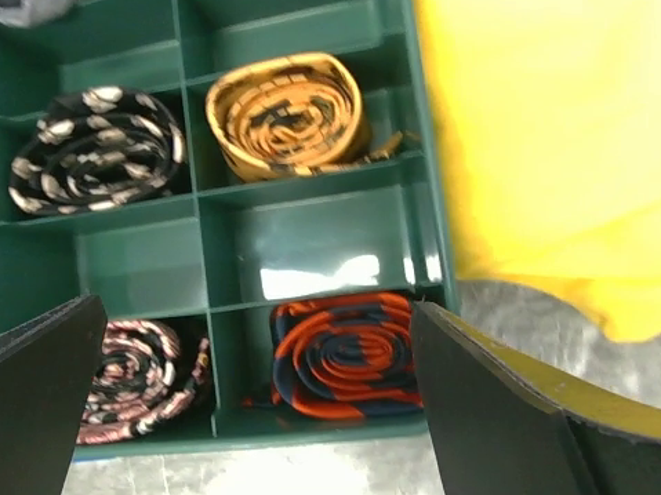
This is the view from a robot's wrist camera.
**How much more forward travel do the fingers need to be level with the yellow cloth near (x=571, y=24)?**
about 173 millimetres

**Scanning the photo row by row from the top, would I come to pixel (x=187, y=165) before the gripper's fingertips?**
yes

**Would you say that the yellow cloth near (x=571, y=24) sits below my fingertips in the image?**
no

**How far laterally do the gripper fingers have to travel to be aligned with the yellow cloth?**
149 millimetres right

